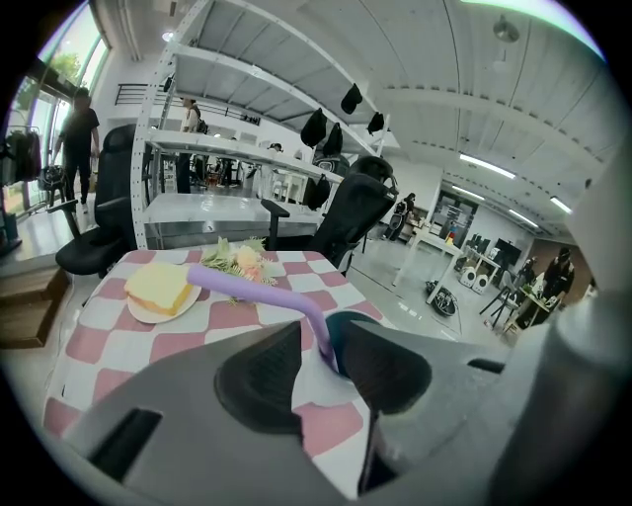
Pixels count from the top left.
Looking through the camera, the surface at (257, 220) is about 34.7 inches away.
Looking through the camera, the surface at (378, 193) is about 23.5 inches away.
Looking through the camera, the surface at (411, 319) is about 50.0 inches away.
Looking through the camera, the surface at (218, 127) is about 155.2 inches away.
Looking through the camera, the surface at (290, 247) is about 42.4 inches away.
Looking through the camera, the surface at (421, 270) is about 99.3 inches away.
